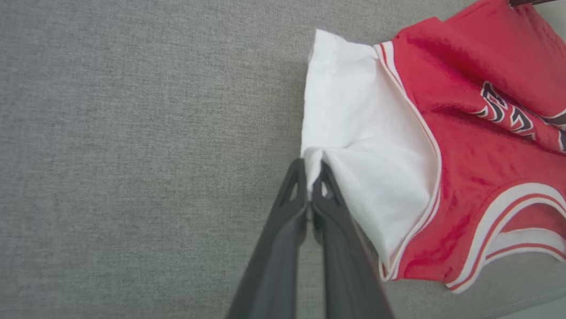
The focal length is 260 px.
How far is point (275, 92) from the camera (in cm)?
16.7
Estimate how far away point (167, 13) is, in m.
0.155
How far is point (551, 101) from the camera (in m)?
0.208
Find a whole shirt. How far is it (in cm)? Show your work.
Location: (492, 125)
Edge pixels: (435, 18), (504, 256)
Span in the image = sqrt((504 - 435)^2 + (256 - 18)^2) = 248 px
Real span: about 19.8 cm
Distance from the camera = focal length * real span / span in the image = 260 * 19.8 / 248 = 20.8 cm
